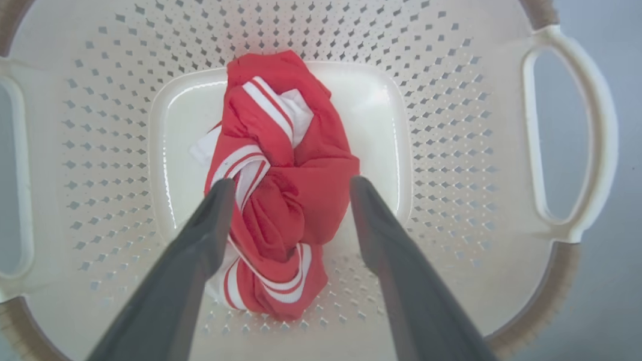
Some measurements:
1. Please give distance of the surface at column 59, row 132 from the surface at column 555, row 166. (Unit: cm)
My estimate is 42 cm.
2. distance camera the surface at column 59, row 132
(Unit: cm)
Approximately 16 cm.
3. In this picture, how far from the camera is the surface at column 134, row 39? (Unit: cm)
Its depth is about 19 cm.
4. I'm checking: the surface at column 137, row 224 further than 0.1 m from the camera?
Yes
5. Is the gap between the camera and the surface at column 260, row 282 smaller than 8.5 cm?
No
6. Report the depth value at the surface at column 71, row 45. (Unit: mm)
The depth is 156 mm.
